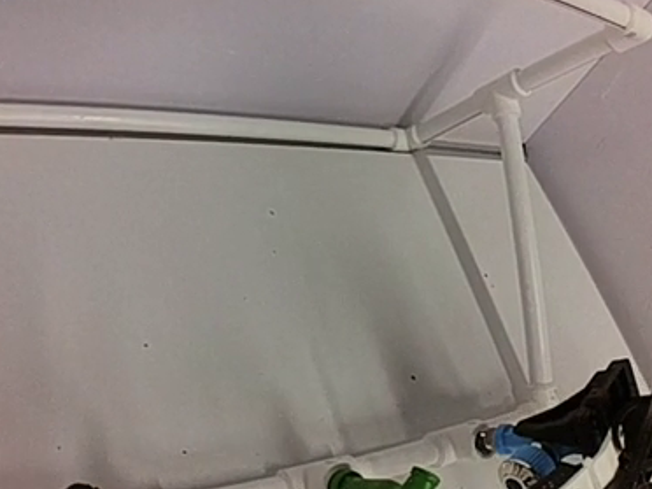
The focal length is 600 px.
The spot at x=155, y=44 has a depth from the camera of 23in.
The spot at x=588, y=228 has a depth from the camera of 33in.
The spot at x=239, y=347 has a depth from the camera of 21in.
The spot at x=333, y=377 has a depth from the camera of 22in.
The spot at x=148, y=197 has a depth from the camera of 23in.
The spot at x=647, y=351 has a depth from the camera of 29in.
